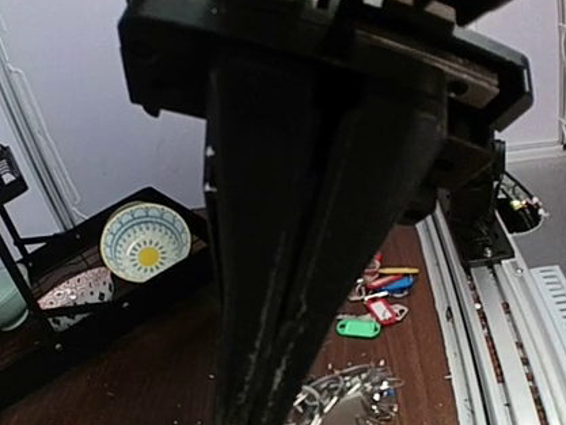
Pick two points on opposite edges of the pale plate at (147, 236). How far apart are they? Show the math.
Real span ≈ 12.2 cm
Edges: (104, 263), (180, 217)
Apparent span = √((180 - 104)² + (263 - 217)²) = 89 px
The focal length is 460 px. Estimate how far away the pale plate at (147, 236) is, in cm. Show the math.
Distance = focal length × real span / apparent span = 460 × 12.2 / 89 = 63.1 cm
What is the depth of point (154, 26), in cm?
8.3
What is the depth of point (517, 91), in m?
0.095
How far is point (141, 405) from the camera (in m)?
0.462
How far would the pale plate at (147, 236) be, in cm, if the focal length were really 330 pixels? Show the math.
Distance = focal length × real span / apparent span = 330 × 12.2 / 89 = 45.2 cm
